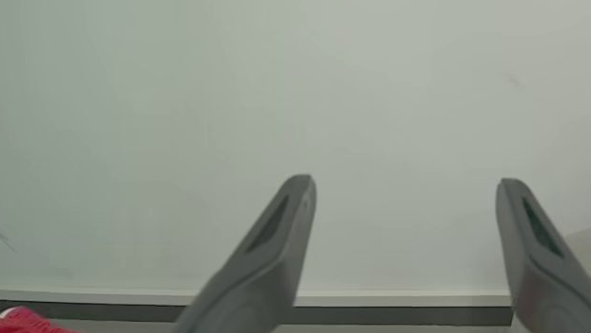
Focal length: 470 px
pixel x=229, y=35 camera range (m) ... 0.685
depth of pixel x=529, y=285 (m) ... 0.077
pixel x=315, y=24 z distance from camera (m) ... 0.643
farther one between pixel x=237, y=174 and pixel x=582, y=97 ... pixel x=237, y=174
